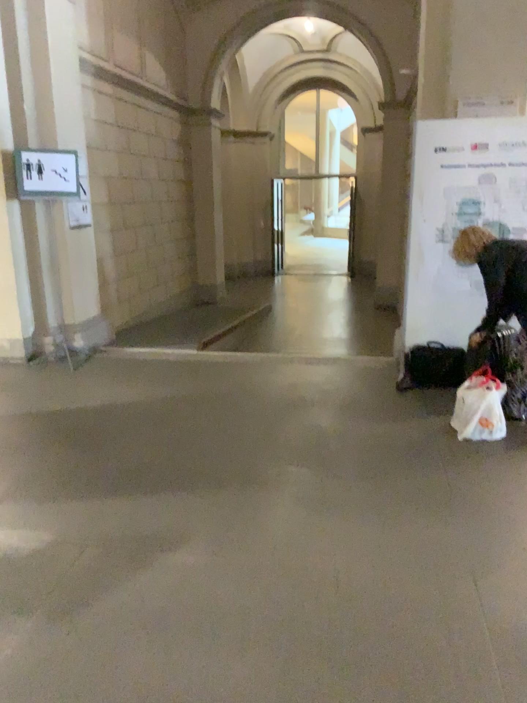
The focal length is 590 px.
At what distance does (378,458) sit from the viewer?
11.0ft

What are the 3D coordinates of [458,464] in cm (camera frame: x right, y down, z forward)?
(107, 63, 324)

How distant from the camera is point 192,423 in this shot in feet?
12.8

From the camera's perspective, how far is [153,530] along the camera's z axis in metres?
2.64

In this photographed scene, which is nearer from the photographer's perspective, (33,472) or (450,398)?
(33,472)

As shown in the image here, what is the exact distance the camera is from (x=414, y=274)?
447 centimetres

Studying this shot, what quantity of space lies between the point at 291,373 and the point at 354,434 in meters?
1.25

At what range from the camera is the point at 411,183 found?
428 cm

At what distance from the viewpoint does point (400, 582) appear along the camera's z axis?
2271mm

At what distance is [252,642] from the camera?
1.98 metres

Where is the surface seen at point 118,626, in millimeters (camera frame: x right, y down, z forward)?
(-515, 971, 2062)

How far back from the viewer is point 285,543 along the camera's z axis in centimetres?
254

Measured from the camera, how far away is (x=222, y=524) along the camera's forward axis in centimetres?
269

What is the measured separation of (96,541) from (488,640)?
5.27 ft

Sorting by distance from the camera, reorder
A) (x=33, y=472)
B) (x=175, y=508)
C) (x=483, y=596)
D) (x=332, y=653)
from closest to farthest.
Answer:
(x=332, y=653) < (x=483, y=596) < (x=175, y=508) < (x=33, y=472)

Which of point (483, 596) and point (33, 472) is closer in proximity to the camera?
point (483, 596)

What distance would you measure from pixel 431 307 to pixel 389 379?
0.65 metres

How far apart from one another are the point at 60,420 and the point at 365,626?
2605 mm

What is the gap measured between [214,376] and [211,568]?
8.32ft

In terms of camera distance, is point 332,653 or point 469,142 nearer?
point 332,653

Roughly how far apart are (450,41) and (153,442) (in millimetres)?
3489

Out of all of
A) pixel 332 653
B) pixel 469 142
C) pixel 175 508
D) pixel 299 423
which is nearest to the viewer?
pixel 332 653

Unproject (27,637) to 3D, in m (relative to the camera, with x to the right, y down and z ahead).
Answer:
(-0.82, 0.99, 2.03)
